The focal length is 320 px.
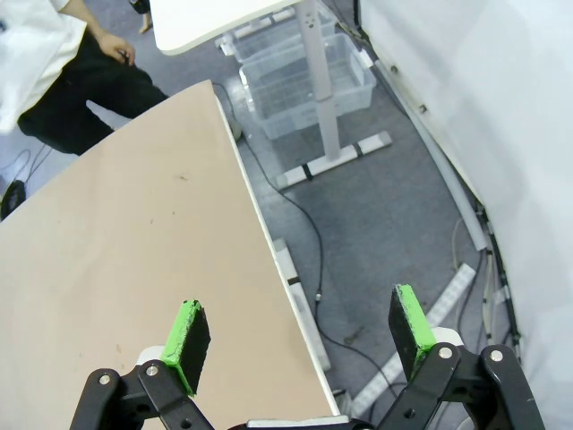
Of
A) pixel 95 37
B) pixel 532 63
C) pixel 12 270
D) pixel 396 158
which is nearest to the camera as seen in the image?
pixel 12 270

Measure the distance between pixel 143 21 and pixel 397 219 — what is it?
228.2cm

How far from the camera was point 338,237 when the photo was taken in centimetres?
123.0

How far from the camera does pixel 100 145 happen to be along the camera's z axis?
1.449 feet

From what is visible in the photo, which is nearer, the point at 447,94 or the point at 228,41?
the point at 447,94

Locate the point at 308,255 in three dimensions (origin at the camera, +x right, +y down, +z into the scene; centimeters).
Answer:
(8.1, 13.2, 123.4)

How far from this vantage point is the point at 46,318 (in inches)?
14.88

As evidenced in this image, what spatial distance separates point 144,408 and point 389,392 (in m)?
1.167

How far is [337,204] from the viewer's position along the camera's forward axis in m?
1.270

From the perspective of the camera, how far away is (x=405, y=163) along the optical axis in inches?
49.64

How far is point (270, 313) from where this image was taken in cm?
31.5

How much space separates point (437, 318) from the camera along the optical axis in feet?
3.470

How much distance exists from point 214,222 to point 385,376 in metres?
0.987

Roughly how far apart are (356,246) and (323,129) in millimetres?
451

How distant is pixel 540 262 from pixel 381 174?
704mm

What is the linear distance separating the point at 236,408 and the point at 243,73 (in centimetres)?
139.6

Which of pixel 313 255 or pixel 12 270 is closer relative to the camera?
pixel 12 270

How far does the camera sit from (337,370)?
1.088 m

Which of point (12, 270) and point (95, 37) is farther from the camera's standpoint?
point (95, 37)

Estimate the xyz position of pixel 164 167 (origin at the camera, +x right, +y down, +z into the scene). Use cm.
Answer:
(-15.9, -6.9, 39.7)

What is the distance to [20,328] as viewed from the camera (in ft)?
1.269

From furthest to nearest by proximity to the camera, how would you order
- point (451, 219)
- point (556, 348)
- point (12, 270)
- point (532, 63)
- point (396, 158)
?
point (396, 158), point (451, 219), point (556, 348), point (532, 63), point (12, 270)

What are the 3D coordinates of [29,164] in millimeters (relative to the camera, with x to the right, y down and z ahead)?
(-1910, -420, 1846)
